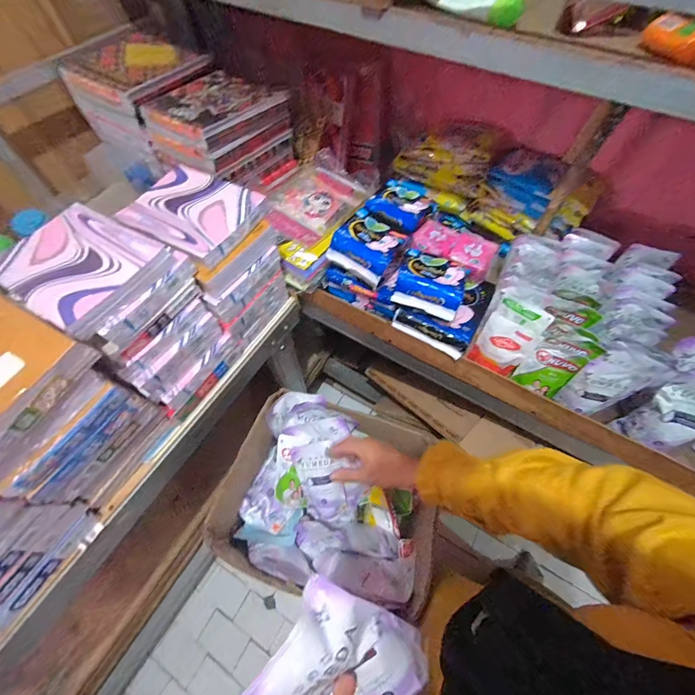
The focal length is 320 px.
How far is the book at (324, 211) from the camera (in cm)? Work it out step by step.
Edge pixels: (279, 234), (348, 178)
True span ~ 21.3 cm
Apparent span = sqrt((348 - 279)**2 + (234 - 178)**2) = 89 px
Depth = focal length * true span / apparent span = 320 * 21.3 / 89 = 76.6 cm
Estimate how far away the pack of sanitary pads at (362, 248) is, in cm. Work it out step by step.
Edge pixels: (336, 230), (391, 266)
True span ~ 13.2 cm
Apparent span = sqrt((391 - 336)**2 + (266 - 230)**2) = 66 px
Depth = focal length * true span / apparent span = 320 * 13.2 / 66 = 64.0 cm
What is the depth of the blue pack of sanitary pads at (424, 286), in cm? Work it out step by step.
Edge pixels: (392, 276), (464, 301)
True span ~ 14.1 cm
Apparent span = sqrt((464 - 392)**2 + (301 - 276)**2) = 76 px
Depth = focal length * true span / apparent span = 320 * 14.1 / 76 = 59.4 cm
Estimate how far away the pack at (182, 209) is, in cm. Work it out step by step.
Edge pixels: (116, 216), (266, 205)
True span ~ 25.8 cm
Apparent span = sqrt((266 - 116)**2 + (216 - 205)**2) = 150 px
Depth = focal length * true span / apparent span = 320 * 25.8 / 150 = 55.0 cm
